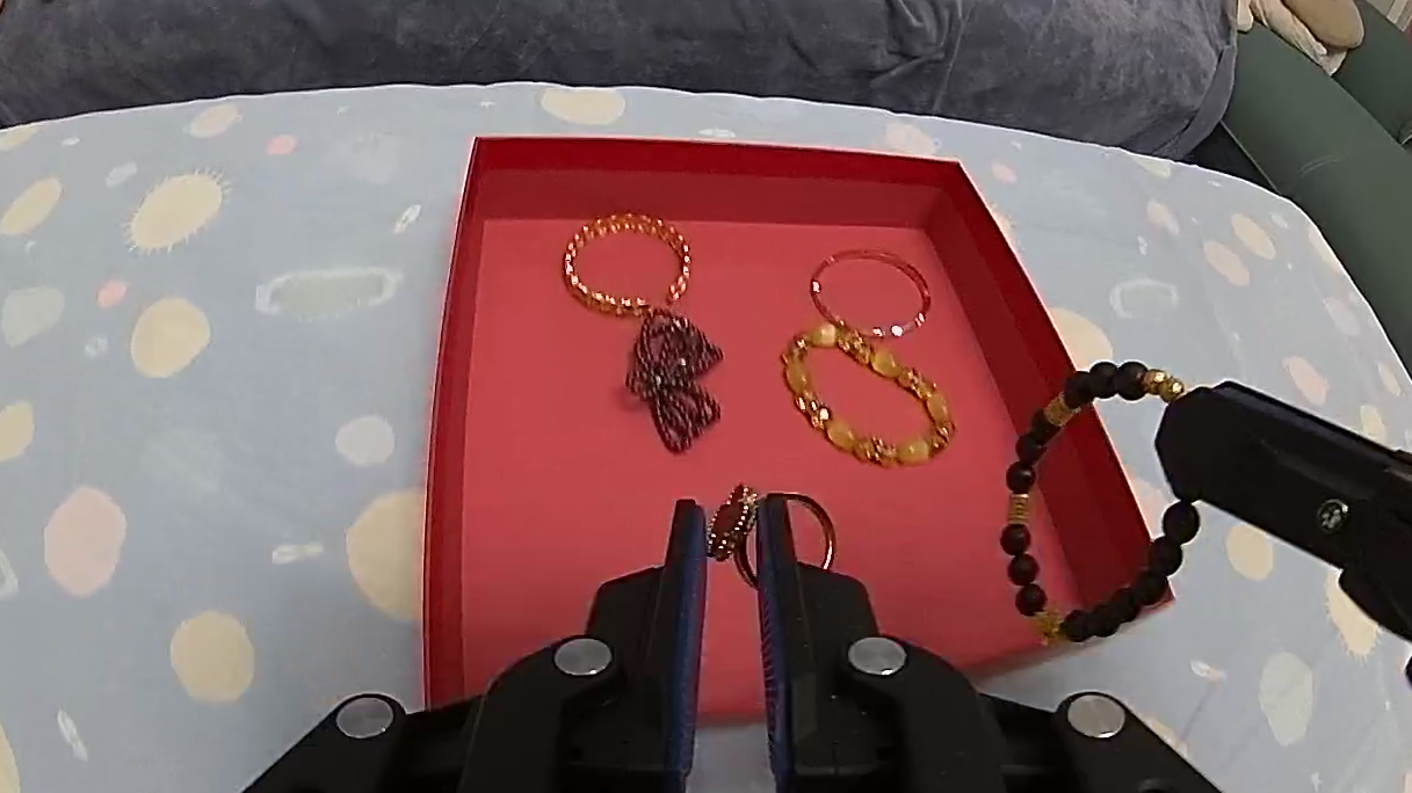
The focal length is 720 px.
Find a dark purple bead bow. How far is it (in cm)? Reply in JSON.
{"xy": [672, 351], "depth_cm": 29.1}
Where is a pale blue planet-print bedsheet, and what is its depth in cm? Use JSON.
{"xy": [118, 378], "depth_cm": 23.2}
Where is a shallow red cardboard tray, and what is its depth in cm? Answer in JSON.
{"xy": [556, 488], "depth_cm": 25.0}
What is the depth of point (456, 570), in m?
0.21
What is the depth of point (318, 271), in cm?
29.3
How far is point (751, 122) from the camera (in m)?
0.42
